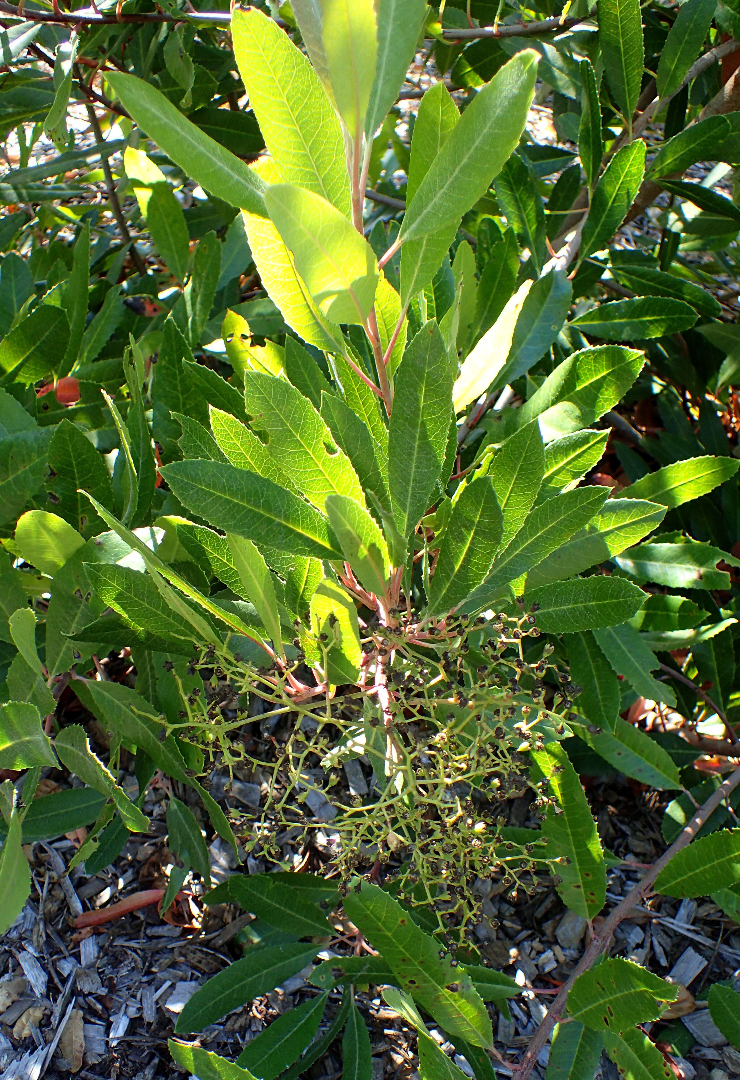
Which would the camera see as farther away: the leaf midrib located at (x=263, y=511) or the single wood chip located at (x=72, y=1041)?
The single wood chip.

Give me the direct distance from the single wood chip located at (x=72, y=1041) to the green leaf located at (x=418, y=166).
0.434 metres.

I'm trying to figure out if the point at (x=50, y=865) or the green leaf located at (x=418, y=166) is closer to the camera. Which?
The green leaf located at (x=418, y=166).

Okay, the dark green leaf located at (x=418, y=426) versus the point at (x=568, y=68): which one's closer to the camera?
The dark green leaf located at (x=418, y=426).

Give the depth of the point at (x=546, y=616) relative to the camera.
0.495 metres.

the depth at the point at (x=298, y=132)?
0.405 metres.

